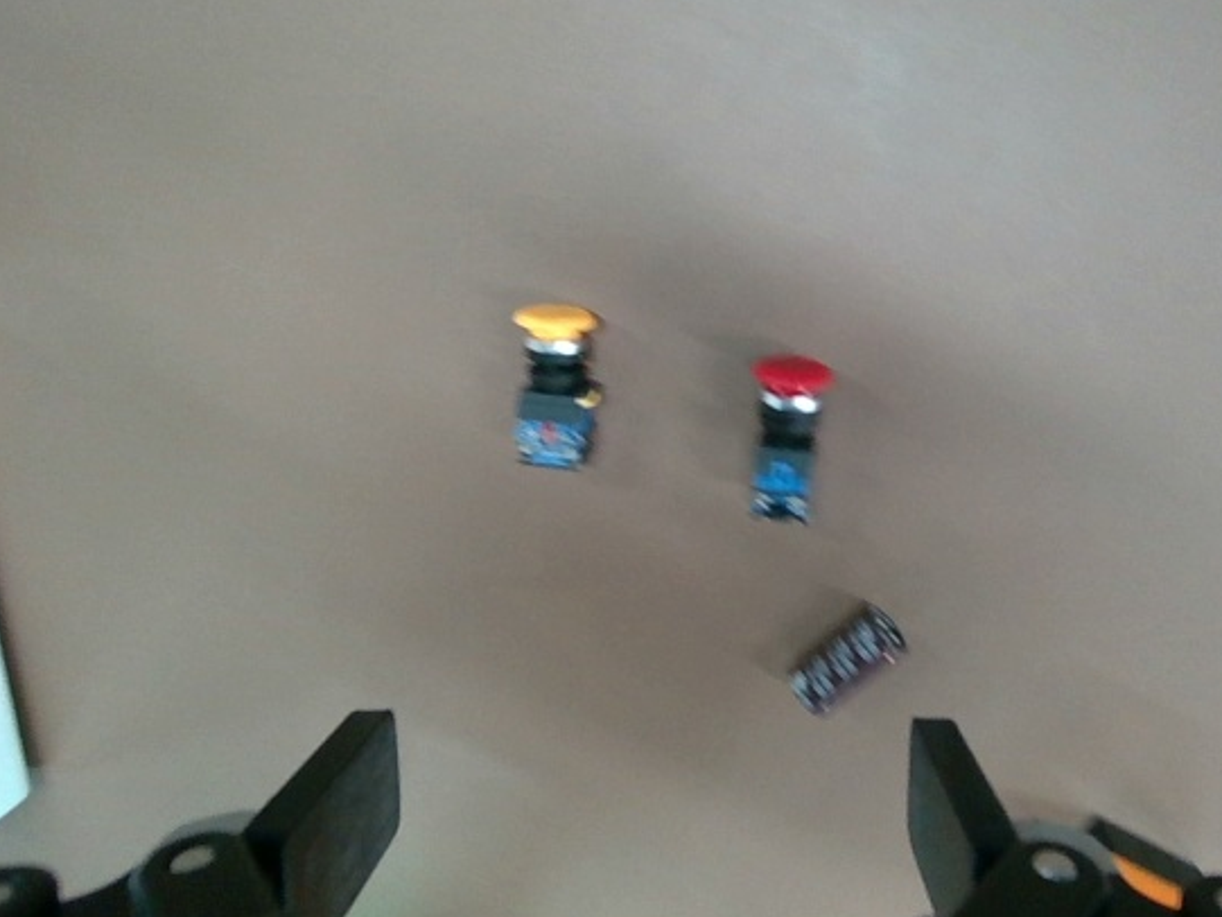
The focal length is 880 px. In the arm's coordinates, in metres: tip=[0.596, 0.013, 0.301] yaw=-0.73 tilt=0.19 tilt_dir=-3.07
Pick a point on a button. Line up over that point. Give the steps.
Button: pixel (789, 430)
Going straight down, the gripper lands at: (763, 405)
Gap right in the image ≈ 0.012 m
Gap up in the image ≈ -0.013 m
Image right, in the arm's axes = (cos(yaw), sin(yaw)) = (cos(-0.73), sin(-0.73)) = (0.745, -0.667)
Image up, in the arm's axes = (-sin(yaw), cos(yaw)) = (0.667, 0.745)
Move = gap right × image right + gap up × image up = 0.012 × (0.745, -0.667) + (-0.013) × (0.667, 0.745) = (0.000, -0.018) m
Goal = tip + move = (0.596, 0.013) + (0.000, -0.018) = (0.596, -0.005) m
Length of the move = √(0.000² + (-0.018)²) = 0.018 m
Lined up before the move (within 0.02 m)? 0.018 < 0.02, so yes
